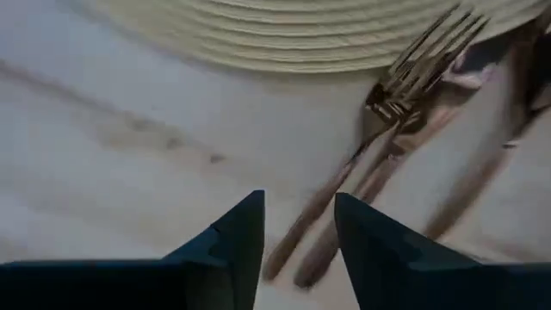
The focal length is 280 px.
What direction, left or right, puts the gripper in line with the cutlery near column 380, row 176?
right
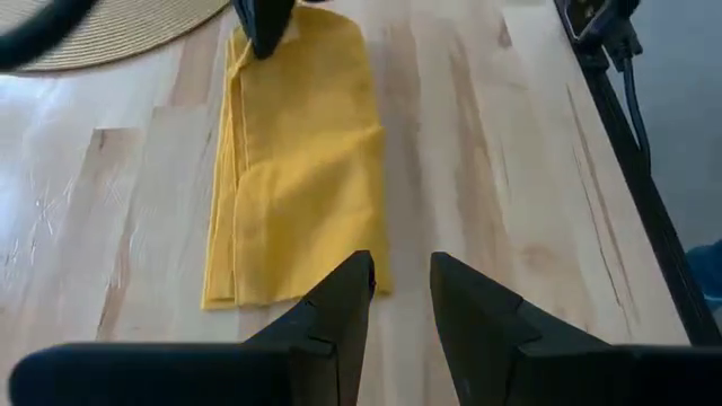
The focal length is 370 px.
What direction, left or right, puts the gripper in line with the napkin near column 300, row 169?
left
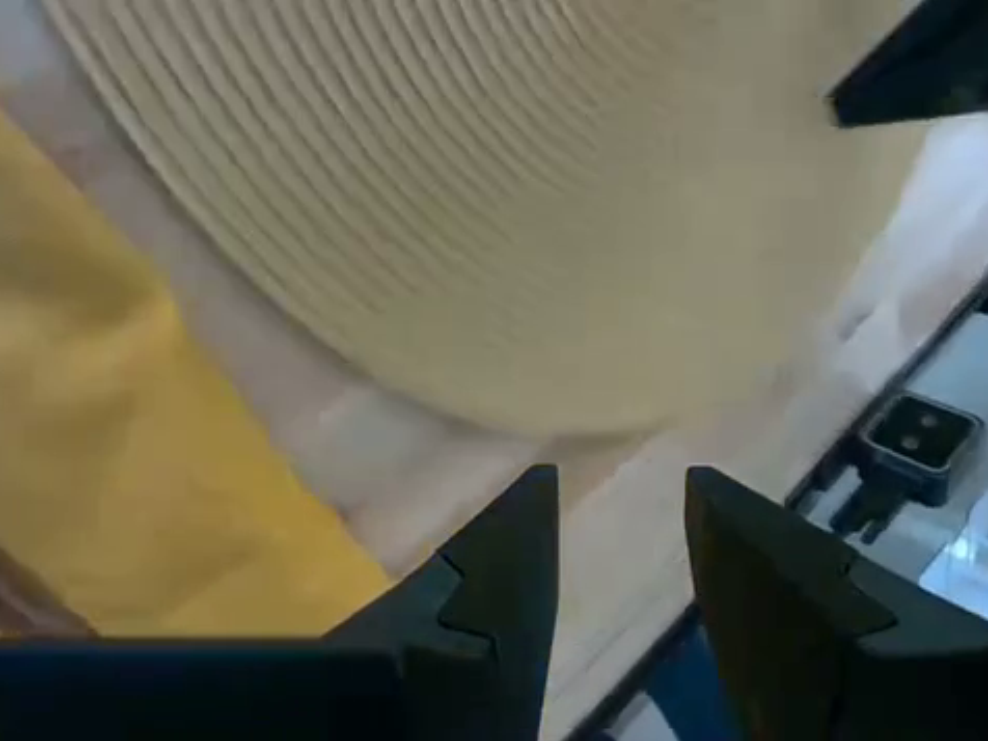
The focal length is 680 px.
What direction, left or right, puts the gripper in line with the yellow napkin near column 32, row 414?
left
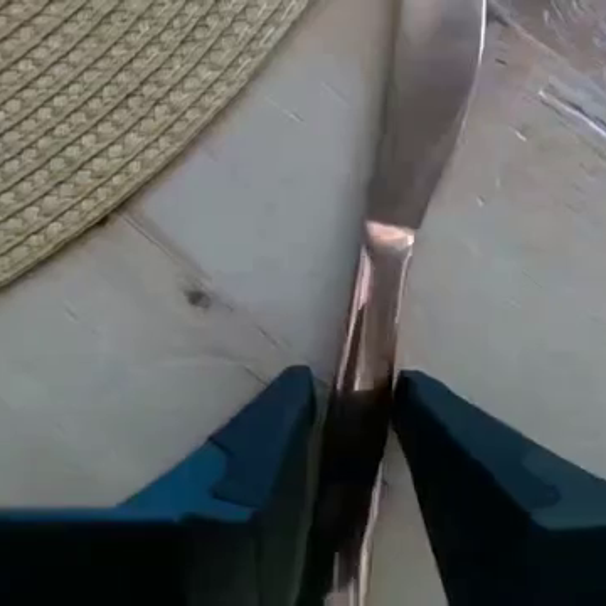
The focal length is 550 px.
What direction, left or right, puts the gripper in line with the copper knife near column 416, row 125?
right
